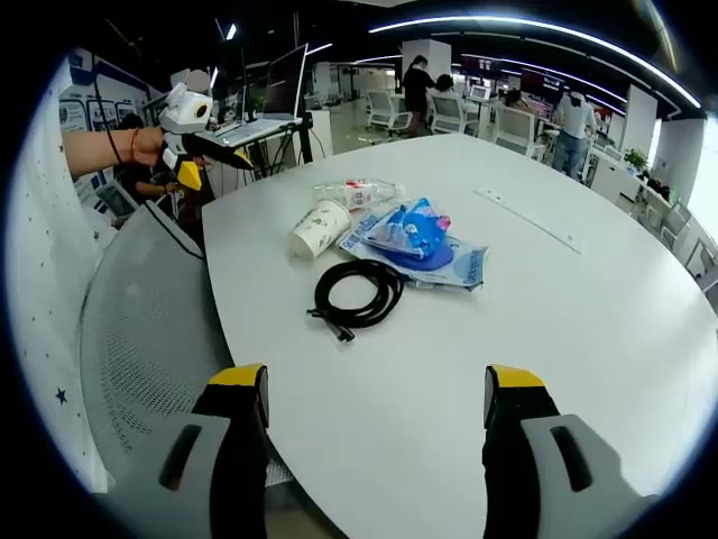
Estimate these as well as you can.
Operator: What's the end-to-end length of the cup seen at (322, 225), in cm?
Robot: 9.9 centimeters
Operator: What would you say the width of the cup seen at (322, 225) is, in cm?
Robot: 5.8 centimeters
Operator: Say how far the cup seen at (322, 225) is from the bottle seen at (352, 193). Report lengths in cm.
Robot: 11.7 centimeters
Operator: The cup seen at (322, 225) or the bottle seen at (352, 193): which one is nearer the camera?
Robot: the cup
